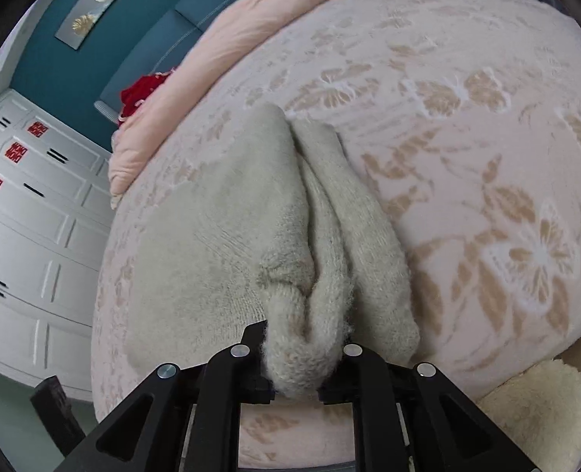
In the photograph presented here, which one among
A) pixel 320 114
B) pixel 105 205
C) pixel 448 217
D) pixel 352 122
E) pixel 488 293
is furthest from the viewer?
pixel 105 205

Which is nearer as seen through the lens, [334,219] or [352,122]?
[334,219]

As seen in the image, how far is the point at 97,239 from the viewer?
1.32 m

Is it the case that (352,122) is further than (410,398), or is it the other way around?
(352,122)

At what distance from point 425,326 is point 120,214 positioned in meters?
1.10

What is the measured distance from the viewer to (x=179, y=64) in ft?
4.00

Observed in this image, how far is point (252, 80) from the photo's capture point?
505mm

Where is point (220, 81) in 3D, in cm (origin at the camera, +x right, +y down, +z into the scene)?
(-27.1, -59.3, 75.6)

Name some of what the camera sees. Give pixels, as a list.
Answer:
- sweater [217,256]

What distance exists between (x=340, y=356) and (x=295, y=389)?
0.02 metres

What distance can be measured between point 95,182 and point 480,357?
7.564 feet

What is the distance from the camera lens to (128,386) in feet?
0.96

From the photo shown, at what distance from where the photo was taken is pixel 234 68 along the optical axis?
0.73m

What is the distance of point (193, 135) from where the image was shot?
571 mm

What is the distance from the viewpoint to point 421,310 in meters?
0.12

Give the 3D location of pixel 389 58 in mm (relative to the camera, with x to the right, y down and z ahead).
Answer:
(131, -244, 239)

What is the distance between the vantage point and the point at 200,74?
0.76 meters

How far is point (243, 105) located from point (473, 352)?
51.9cm
